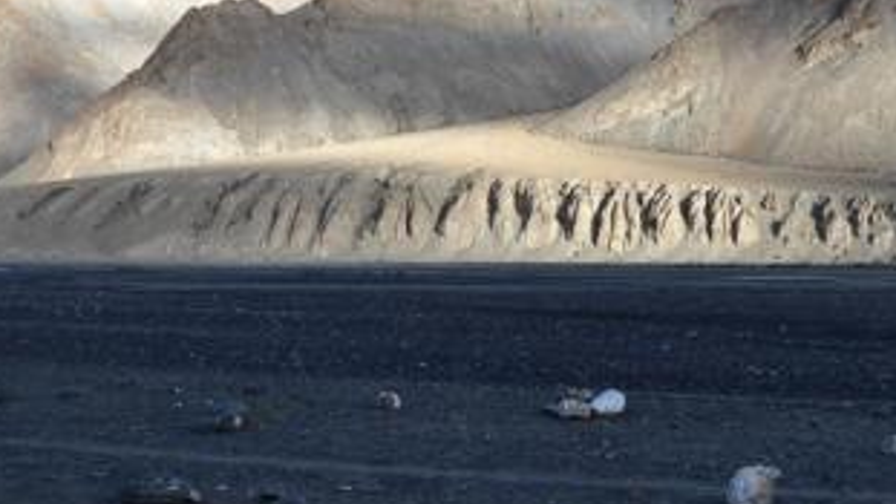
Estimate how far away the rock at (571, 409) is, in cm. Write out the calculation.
Edges: (543, 408), (592, 408)
True span ≈ 35.5 cm
Apparent span = 592 - 543 = 49 px
Focal length ≈ 1850 px
Depth = focal length · true span / apparent span = 1850 · 35.5 / 49 = 1340.3 cm
